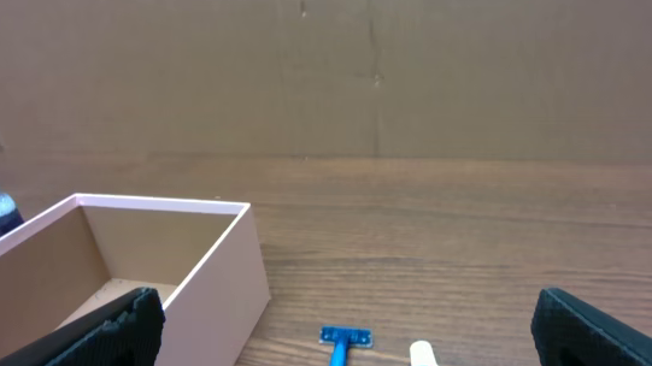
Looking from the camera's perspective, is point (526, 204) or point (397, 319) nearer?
point (397, 319)

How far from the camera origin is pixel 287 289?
0.39 m

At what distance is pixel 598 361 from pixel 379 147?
1.907ft

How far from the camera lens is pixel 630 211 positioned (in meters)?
0.44

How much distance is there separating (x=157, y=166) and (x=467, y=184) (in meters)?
0.52

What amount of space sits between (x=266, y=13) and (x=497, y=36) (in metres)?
0.34

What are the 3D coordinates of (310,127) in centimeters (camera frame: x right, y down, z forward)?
(-2.6, -9.5, 65.6)

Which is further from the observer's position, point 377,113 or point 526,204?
point 377,113

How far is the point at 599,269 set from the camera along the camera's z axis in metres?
0.37

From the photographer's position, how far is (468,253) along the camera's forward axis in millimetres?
407

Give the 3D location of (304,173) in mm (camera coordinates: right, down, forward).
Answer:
(-34, -15, 621)

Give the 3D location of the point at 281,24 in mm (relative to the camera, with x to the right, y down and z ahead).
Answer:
(-67, -242, 589)

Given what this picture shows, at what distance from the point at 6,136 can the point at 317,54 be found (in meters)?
0.71

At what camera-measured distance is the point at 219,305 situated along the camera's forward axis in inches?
11.49

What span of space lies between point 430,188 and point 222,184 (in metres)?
0.32

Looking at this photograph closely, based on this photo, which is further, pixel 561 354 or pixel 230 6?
pixel 230 6

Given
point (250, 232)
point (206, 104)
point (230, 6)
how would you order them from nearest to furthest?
1. point (250, 232)
2. point (230, 6)
3. point (206, 104)

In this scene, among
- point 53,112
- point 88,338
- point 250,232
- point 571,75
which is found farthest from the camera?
point 53,112

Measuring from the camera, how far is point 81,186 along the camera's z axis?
666 millimetres

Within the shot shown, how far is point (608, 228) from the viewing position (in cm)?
41.9

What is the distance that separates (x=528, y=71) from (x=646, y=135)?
192mm

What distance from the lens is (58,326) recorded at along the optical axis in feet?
1.22

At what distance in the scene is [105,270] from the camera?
0.42 m
